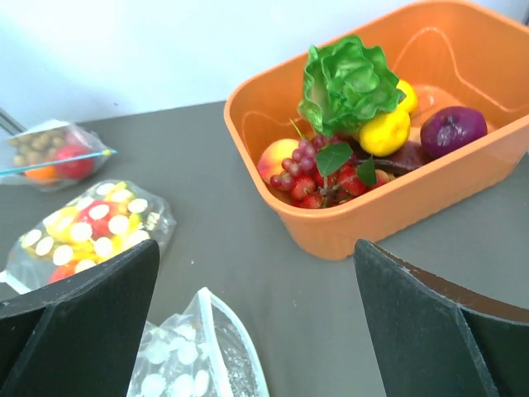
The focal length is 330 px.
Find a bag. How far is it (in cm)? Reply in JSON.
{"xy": [55, 153], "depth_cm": 66.6}
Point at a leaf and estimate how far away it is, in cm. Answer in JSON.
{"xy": [333, 156], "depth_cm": 38.9}
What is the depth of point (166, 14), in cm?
60.0
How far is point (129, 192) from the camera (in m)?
0.54
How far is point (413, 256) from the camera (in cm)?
44.0
